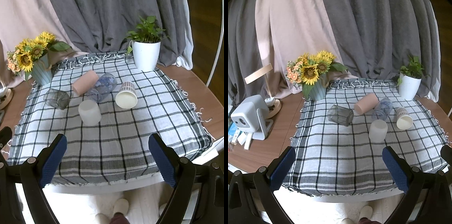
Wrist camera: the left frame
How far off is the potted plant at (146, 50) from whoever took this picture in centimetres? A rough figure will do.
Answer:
49 cm.
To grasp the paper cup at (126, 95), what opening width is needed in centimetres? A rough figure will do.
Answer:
7 cm.
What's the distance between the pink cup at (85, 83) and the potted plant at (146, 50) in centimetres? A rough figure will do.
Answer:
30 cm.
